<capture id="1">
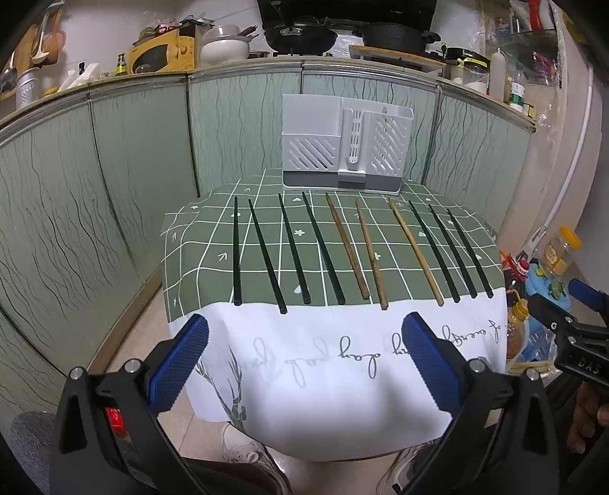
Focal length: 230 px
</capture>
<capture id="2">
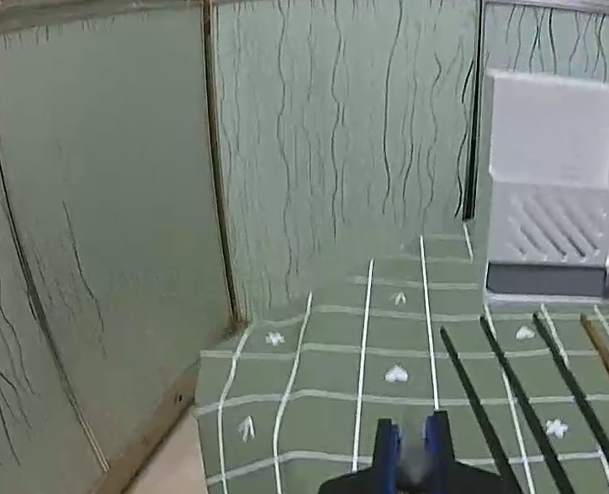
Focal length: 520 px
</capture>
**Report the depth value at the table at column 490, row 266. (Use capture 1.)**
0.284 metres

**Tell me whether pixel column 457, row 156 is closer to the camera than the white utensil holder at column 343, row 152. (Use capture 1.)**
no

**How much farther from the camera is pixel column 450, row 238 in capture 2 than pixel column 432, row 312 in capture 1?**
0.299 metres

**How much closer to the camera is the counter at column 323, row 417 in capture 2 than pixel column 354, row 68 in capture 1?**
0.258 metres

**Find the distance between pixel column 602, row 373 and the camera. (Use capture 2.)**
0.309 metres

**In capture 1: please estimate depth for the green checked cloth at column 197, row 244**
0.293 metres

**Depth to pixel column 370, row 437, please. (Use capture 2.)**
0.283 metres

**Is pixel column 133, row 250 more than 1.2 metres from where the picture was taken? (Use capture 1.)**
no

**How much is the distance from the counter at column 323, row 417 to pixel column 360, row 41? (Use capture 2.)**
0.619 metres

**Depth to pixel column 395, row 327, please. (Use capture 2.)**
0.381 metres

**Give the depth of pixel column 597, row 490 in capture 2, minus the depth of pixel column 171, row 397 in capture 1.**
0.160 metres

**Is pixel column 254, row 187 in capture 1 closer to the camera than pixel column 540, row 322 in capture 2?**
no

